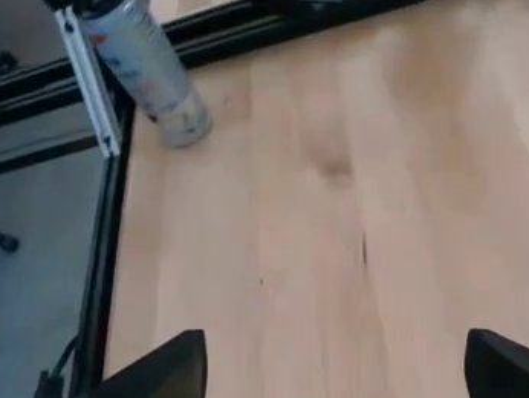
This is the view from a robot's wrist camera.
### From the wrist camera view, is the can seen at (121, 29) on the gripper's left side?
yes

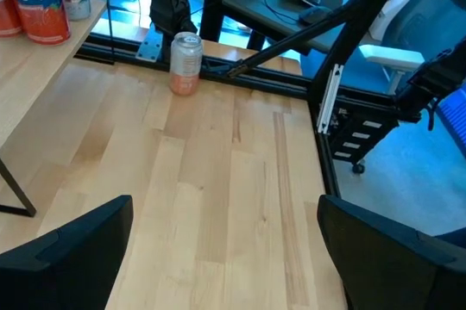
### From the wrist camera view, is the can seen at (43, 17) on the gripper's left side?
yes

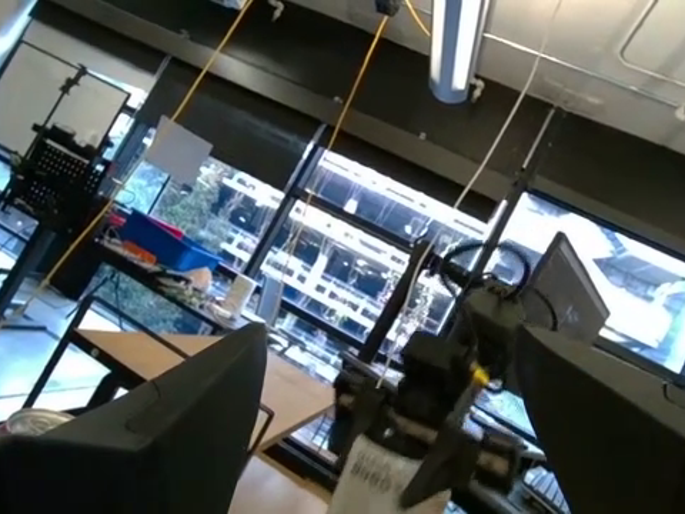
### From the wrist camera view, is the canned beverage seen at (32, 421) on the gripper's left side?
yes

